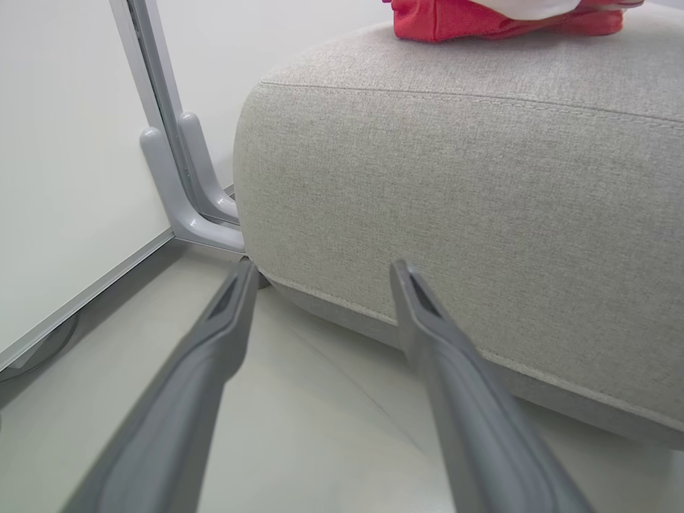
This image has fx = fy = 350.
[request] What's the camera's distance to point (519, 240), in centimeters? Number only.
[reply] 24.6
[request] camera to point (296, 321) distance pls
Measure in centimeters. Number only.
[reply] 51.6
[request] From this vantage point, how far off is point (242, 70), in centimeters? Number only.
[reply] 64.0
